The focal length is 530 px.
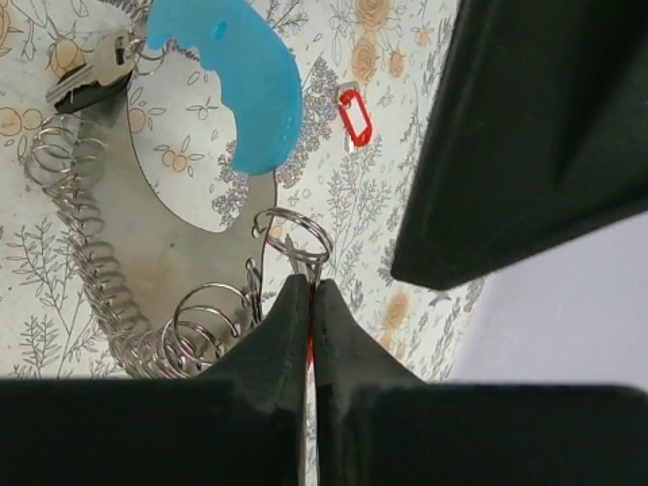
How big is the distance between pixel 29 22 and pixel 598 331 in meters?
0.611

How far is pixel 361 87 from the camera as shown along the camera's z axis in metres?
0.388

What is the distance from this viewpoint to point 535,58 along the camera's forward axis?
2.94 inches

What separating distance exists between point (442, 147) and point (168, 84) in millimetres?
227

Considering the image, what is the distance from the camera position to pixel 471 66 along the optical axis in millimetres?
78

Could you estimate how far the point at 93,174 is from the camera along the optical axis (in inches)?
10.29

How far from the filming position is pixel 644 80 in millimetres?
72

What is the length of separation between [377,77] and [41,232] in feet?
0.849

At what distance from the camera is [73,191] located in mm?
258

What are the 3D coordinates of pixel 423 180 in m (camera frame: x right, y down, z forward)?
(0.018, -0.011, 0.094)

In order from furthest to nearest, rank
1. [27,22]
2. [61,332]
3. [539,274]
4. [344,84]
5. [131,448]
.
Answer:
1. [539,274]
2. [344,84]
3. [61,332]
4. [27,22]
5. [131,448]

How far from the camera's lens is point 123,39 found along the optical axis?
0.253 meters

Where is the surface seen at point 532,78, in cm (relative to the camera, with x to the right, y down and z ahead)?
(3.1, -2.4, 7.7)

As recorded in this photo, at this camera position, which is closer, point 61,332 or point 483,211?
point 483,211

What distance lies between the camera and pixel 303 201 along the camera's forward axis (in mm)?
382

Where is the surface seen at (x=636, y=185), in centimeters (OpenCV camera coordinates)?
(4.9, -0.9, 8.3)

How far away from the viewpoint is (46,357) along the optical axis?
0.278 metres

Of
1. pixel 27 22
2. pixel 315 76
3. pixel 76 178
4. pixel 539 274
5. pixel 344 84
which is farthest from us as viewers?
pixel 539 274

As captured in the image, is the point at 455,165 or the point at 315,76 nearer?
the point at 455,165

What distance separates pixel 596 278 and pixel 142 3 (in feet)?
1.841

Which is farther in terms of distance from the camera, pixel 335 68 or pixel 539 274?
pixel 539 274

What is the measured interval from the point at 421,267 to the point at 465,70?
0.134 feet

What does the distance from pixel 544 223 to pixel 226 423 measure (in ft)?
0.243
